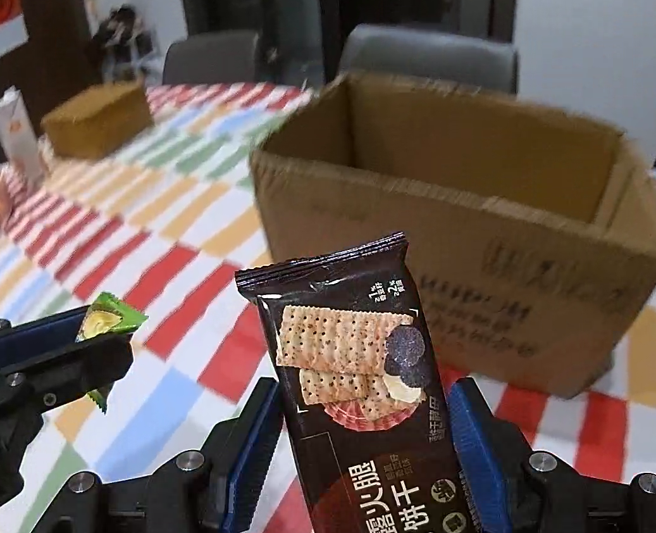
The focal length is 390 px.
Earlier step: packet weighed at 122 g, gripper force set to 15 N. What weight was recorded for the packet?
The recorded weight was 122 g.

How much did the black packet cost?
I can't tell its price from the photo.

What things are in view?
Black cracker packet, green packet, cardboard boxes, checked tablecloth, chairs, carton, gripper jaws

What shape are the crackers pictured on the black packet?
They look rectangular.

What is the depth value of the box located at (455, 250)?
18.6 centimetres.

